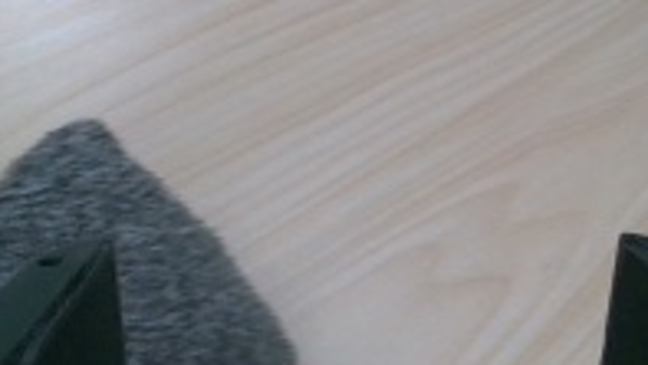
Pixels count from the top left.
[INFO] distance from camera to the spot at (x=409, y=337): 20 cm.
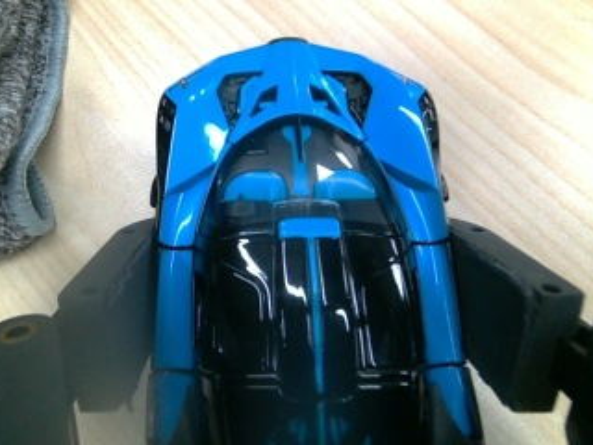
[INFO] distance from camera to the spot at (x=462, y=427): 7 cm.
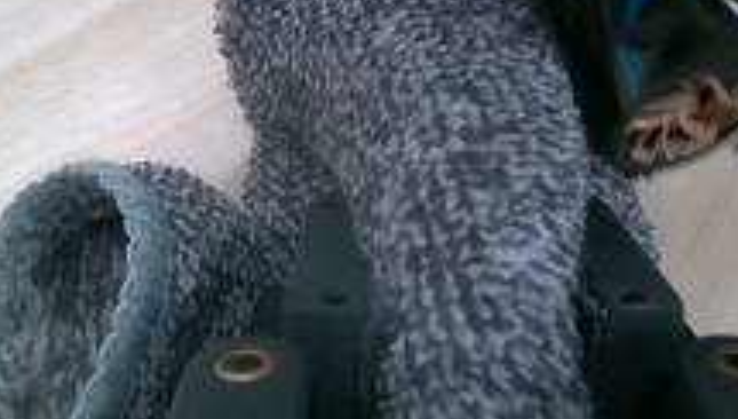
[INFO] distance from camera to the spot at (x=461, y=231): 8 cm.
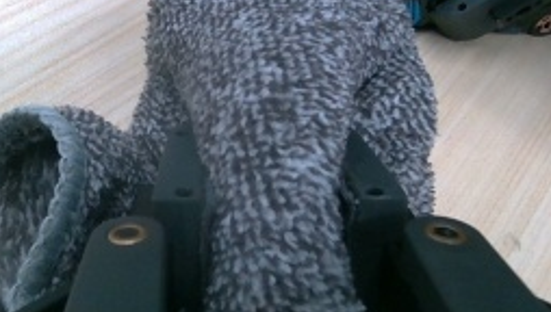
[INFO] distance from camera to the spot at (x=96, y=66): 15 cm.
